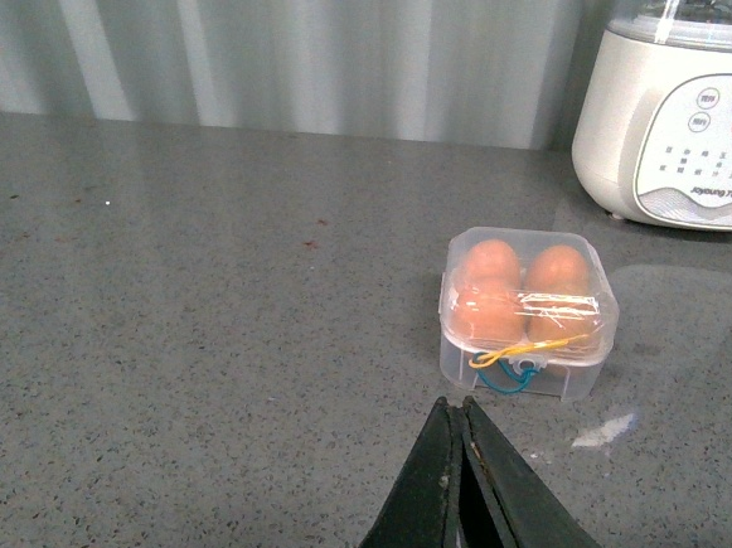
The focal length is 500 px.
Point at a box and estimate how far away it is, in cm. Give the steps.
Position in the image: (527, 302)
Edge pixels: (439, 301), (617, 323)
Apparent size = √((617 − 439)² + (323 − 301)²) = 179 px
Physical size ≈ 10.2 cm
Depth = focal length × physical size ÷ apparent size = 500 × 10.2 ÷ 179 = 28.5 cm
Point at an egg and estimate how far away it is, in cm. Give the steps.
Position in the image: (485, 311)
Edge pixels: (451, 313), (522, 313)
Apparent size = 522 − 451 = 71 px
Physical size ≈ 4.0 cm
Depth = focal length × physical size ÷ apparent size = 500 × 4.0 ÷ 71 = 28.2 cm
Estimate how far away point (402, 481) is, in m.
0.074
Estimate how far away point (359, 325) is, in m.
0.355
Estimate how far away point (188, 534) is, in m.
0.222
